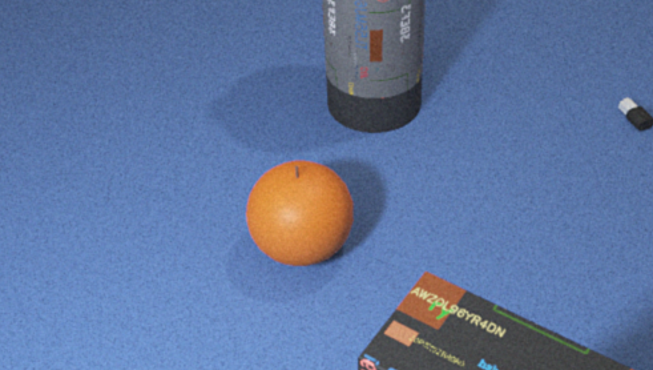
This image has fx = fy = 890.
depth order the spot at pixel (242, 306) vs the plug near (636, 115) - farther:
plug near (636, 115)
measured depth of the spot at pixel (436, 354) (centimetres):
37.8
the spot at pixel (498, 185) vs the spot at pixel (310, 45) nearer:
spot at pixel (498, 185)
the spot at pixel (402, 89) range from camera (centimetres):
77.2
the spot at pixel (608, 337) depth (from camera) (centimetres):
62.5
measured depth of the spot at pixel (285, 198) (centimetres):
64.1
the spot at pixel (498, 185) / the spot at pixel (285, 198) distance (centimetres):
20.2
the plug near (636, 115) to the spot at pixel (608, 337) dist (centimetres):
24.7
